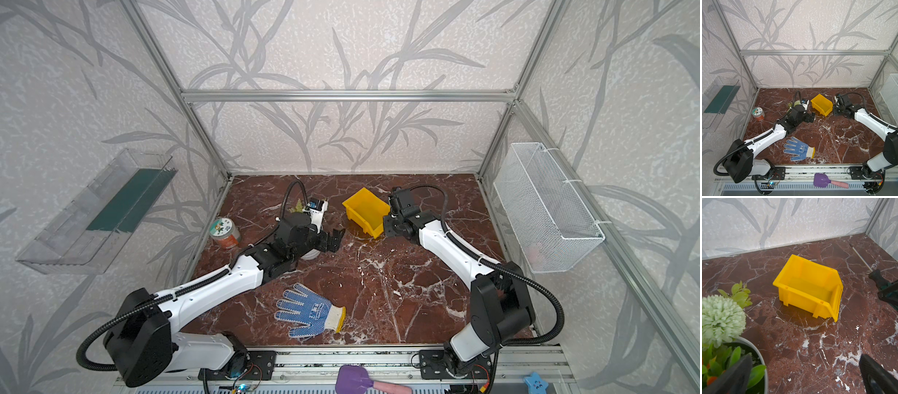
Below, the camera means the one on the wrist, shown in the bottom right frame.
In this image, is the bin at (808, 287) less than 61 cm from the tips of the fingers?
yes
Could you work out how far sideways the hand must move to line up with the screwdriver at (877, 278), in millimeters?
right by 139 mm
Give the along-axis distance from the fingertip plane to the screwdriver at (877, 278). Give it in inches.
5.7 in
